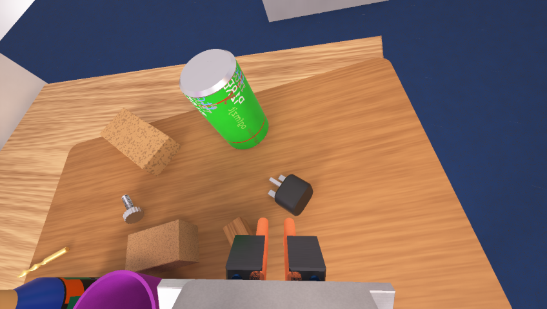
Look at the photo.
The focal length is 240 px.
From the camera, the bolt at <131, 212> is more distant than the can at <224, 98> by 0.072 m.
The camera depth at the plug at <291, 193> is 0.252 m.
Along the camera's viewing axis, the box at <162, 248> is 0.262 m out.
